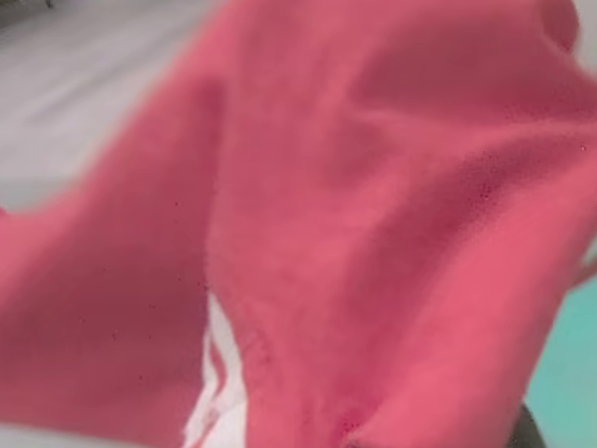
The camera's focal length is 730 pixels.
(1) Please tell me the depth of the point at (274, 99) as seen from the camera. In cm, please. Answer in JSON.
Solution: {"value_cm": 12.3}
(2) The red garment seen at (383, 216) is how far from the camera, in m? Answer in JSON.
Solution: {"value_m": 0.103}
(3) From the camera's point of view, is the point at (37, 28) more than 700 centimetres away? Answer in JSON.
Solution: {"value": false}
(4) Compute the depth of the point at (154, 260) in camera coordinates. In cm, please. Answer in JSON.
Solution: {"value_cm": 17.2}
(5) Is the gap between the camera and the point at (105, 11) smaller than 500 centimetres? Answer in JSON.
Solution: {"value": true}
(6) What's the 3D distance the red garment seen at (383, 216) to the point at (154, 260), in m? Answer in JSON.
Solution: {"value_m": 0.081}
